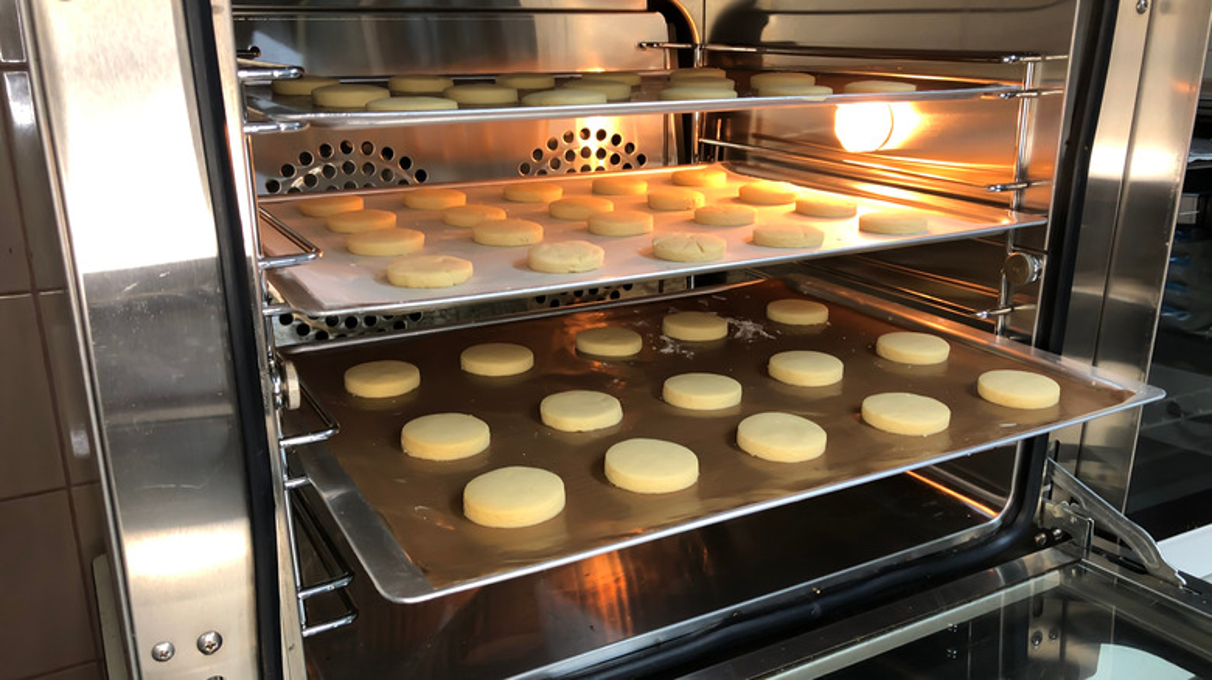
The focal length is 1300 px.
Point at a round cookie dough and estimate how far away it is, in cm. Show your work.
Pixel: (513, 497)
Edge pixels: (463, 503), (563, 492)
Size in pixels = sqrt((563 - 463)^2 + (503 - 492)^2) = 101 px
True size: about 5.1 cm
Depth = focal length * true size / size in pixels = 1300 * 5.1 / 101 = 65.6 cm
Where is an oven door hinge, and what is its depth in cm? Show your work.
Pixel: (1104, 520)
Edge pixels: (1044, 472), (1186, 582)
Size in pixels = sqrt((1186 - 1044)^2 + (582 - 472)^2) = 180 px
True size: about 11.3 cm
Depth = focal length * true size / size in pixels = 1300 * 11.3 / 180 = 81.6 cm
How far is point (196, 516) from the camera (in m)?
0.572
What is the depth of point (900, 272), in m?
0.942
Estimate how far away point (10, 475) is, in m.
0.867
